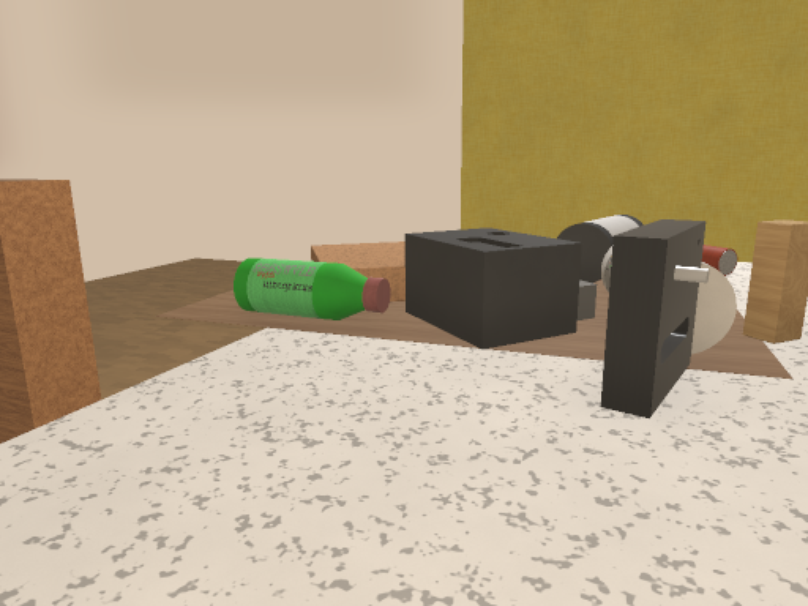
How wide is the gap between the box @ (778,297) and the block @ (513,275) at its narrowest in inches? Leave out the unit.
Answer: 5
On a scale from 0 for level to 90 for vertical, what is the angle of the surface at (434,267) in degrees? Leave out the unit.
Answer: 90
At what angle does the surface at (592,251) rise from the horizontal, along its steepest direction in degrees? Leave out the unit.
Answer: 90
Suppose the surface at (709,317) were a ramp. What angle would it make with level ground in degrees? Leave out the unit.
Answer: 90
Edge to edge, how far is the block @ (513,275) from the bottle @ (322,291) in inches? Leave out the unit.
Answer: 1
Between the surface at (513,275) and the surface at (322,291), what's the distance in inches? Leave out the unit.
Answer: 6
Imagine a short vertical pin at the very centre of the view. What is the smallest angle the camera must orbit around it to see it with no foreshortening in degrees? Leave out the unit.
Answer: 14
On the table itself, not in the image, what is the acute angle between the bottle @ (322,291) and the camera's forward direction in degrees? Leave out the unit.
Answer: 67
